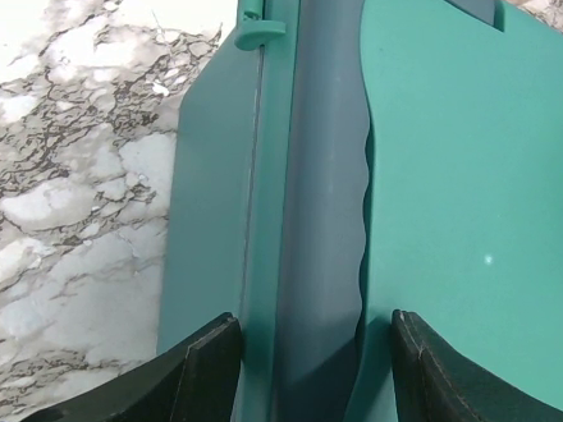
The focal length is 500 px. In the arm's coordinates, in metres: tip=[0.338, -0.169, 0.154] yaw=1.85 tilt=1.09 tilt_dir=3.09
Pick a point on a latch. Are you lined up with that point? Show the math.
Latch: at (255, 31)
Going straight down, the gripper lands at: (314, 323)
Offset right in the picture ≈ -0.019 m
Offset up in the picture ≈ 0.089 m
Picture right, in the arm's axes = (cos(yaw), sin(yaw)) = (cos(1.85), sin(1.85)) = (-0.276, 0.961)
Picture up, in the arm's axes = (-sin(yaw), cos(yaw)) = (-0.961, -0.276)
Move = offset right * picture right + offset up * picture up = -0.019 * (-0.276, 0.961) + 0.089 * (-0.961, -0.276) = (-0.080, -0.043) m
Target = tip + move = (0.338, -0.169) + (-0.080, -0.043) = (0.258, -0.212) m
Distance to move = sqrt((-0.080)^2 + (-0.043)^2) = 0.091 m
Lined up (within 0.02 m)? 0.091 >= 0.02, so no
